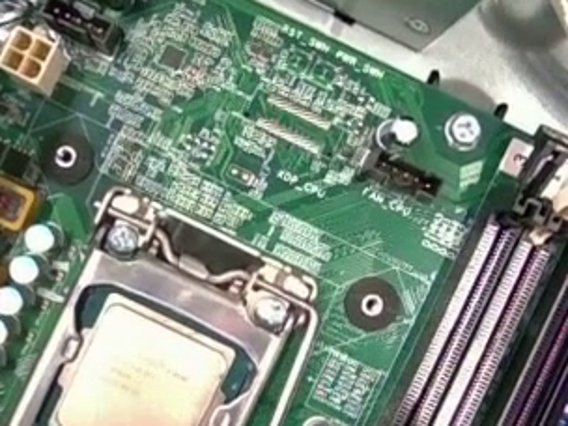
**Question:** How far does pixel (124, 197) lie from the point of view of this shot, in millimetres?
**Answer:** 157 mm

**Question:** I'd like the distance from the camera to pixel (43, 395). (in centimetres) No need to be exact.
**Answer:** 15 cm

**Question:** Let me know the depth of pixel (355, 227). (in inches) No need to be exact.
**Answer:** 7 in

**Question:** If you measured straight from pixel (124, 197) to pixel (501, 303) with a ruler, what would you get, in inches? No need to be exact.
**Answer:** 3 in

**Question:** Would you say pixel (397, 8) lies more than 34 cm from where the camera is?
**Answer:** no

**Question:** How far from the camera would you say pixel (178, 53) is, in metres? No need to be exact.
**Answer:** 0.16 m

